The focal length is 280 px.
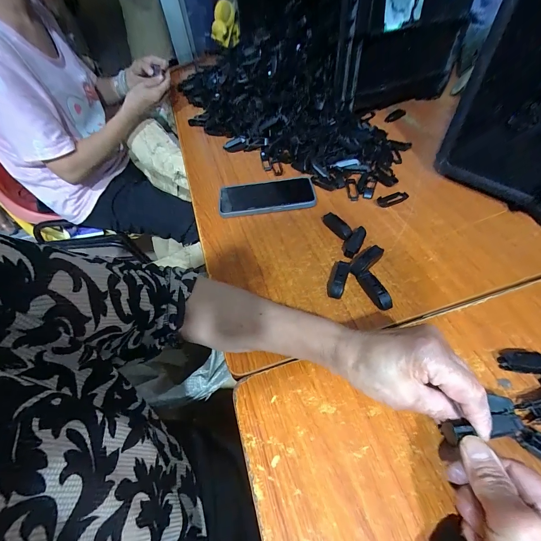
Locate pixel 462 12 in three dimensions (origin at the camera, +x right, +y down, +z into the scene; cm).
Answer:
(40.1, -53.8, 58.4)

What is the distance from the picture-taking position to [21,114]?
53.0 centimetres

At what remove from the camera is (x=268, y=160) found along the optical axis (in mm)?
577

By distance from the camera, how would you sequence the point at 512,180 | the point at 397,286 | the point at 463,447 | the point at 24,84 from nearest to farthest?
the point at 463,447
the point at 397,286
the point at 512,180
the point at 24,84

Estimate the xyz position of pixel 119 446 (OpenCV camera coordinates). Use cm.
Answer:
(-11.3, 13.1, 20.8)

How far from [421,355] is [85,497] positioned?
246 mm

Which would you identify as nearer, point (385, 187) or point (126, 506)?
point (126, 506)

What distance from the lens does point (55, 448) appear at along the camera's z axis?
0.541 ft

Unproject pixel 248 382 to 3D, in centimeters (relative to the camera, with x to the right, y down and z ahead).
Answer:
(-2.4, 11.9, 29.7)

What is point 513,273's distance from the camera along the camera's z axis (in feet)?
1.183

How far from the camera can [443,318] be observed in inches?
12.90

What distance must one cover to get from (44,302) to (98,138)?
71.5cm

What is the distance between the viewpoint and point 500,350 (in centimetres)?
30.2

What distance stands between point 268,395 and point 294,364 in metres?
0.042

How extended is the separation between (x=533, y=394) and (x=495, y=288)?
124 mm

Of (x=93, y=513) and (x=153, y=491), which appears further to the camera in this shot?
(x=153, y=491)

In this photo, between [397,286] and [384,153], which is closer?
[397,286]

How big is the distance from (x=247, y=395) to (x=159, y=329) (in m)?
0.115

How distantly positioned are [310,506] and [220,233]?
34.6 centimetres

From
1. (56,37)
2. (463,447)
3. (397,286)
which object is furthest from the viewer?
(56,37)

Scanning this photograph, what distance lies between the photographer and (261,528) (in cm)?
22.9

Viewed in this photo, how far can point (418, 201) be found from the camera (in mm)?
459

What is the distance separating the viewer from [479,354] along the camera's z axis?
30.2cm
